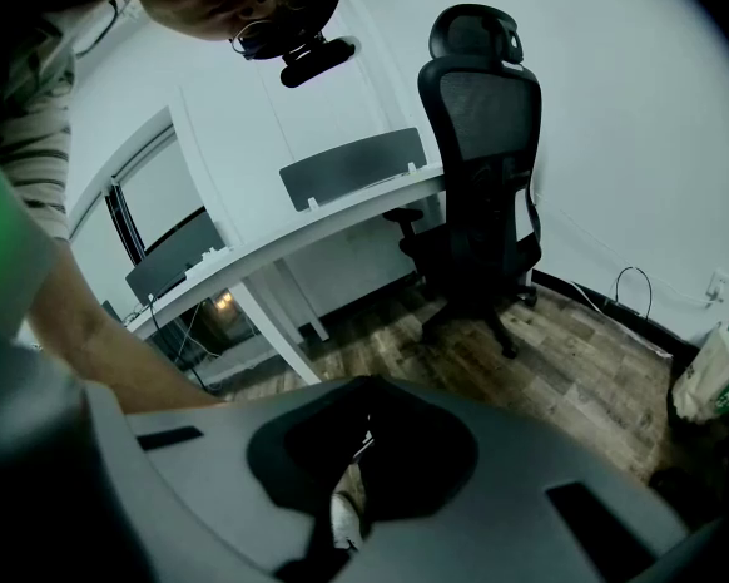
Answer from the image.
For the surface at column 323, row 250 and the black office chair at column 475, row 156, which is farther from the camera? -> surface at column 323, row 250
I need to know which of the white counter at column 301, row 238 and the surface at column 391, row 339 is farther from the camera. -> surface at column 391, row 339
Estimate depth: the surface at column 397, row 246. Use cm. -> 128.0
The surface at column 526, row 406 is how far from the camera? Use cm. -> 49.1
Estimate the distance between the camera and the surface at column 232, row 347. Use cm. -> 147.6
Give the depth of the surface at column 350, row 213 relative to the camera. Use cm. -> 46.1
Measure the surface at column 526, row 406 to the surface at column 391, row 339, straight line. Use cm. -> 72.3
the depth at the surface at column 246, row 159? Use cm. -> 81.2
